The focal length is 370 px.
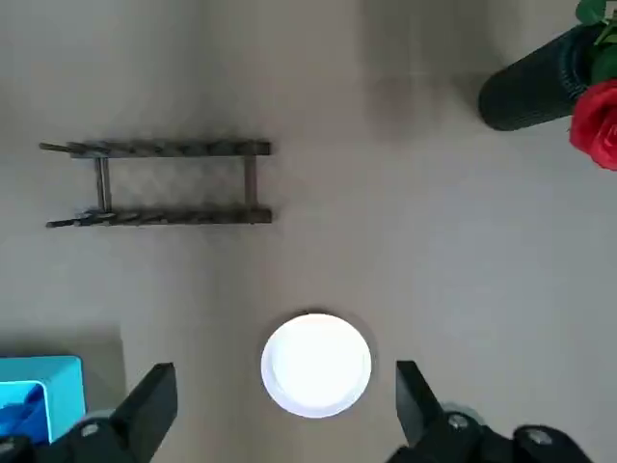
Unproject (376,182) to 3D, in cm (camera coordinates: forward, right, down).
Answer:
(60.7, 10.8, -8.2)

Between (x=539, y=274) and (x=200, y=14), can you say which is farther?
(x=539, y=274)

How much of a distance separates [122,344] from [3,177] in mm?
329

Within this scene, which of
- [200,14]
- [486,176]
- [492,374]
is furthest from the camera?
[492,374]

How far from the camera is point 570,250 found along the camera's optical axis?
24.74 inches

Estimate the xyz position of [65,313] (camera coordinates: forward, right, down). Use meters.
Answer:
(0.620, -0.410, 0.135)

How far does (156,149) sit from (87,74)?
15.9cm

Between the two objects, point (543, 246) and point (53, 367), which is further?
point (543, 246)

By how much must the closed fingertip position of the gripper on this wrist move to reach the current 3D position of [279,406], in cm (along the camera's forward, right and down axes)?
(49.4, -4.5, 24.8)

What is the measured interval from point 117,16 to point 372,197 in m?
0.483

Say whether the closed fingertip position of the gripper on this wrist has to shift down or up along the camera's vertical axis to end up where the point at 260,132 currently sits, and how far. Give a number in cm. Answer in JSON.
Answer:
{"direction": "up", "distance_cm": 21.4}

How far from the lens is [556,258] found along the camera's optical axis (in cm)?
63.0

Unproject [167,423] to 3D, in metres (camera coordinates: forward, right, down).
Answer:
(0.129, -0.050, 0.067)

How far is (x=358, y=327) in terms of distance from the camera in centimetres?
63.6

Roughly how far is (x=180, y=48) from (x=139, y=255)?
0.334 metres

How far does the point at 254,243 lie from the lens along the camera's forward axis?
0.613 m

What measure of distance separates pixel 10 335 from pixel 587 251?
98.6cm

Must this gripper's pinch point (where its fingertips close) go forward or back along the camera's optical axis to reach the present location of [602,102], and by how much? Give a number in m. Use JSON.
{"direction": "forward", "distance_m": 0.158}

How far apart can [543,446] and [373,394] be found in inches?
24.19

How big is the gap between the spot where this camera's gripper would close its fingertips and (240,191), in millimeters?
474

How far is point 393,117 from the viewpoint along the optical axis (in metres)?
0.594

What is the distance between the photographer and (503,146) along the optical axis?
604 mm

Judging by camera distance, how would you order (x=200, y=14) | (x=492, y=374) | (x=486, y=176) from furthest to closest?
(x=492, y=374) > (x=486, y=176) > (x=200, y=14)

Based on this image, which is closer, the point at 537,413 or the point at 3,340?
the point at 3,340

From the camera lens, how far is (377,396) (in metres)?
0.652

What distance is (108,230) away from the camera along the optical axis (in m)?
0.605

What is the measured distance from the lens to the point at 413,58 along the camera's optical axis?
584 millimetres
